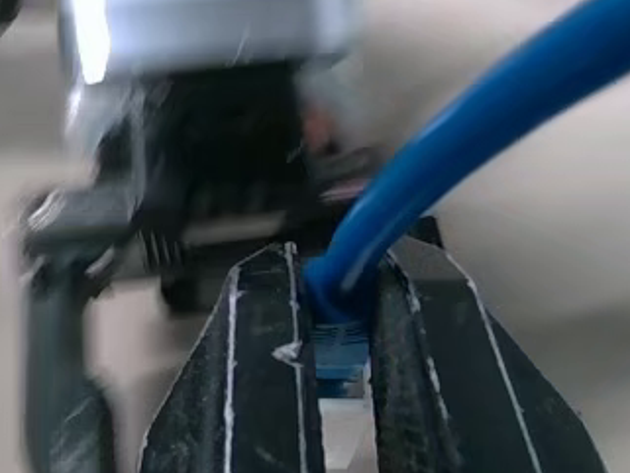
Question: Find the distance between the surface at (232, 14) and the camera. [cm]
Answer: 11.8 cm

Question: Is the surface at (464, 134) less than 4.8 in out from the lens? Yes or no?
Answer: yes

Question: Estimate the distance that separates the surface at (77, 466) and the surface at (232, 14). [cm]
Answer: 7.1 cm

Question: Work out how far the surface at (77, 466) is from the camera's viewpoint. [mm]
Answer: 110 mm

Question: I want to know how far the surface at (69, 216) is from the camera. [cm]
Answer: 13.7 cm

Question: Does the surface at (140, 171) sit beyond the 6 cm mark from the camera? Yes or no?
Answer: yes

